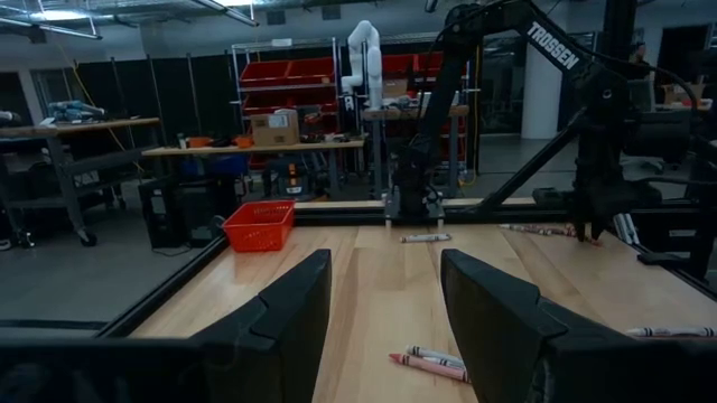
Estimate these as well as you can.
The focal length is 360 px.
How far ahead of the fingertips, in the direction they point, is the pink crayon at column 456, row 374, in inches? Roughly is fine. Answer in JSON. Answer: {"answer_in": 7}
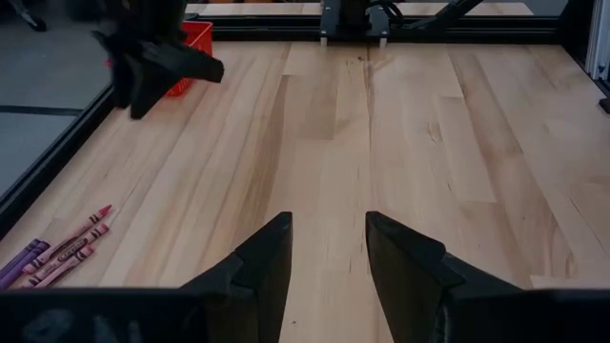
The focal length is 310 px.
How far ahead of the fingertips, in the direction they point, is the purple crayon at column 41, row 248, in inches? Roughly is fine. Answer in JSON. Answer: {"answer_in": 7}
